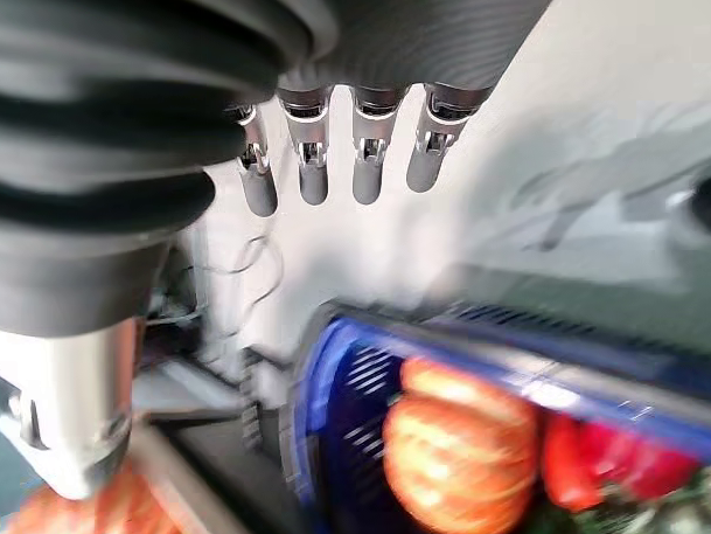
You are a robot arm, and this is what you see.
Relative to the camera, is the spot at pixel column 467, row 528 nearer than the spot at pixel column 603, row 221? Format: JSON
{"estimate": true}
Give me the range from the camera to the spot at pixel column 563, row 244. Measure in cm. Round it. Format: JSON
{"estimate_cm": 57}
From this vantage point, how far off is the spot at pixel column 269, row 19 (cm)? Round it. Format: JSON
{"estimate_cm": 5}
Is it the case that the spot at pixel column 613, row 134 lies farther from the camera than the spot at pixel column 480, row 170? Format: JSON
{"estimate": false}
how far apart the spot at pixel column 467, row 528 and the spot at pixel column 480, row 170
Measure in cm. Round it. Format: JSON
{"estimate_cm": 51}
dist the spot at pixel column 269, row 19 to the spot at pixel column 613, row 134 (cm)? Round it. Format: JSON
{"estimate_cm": 61}
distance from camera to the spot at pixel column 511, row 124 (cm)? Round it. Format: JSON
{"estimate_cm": 60}
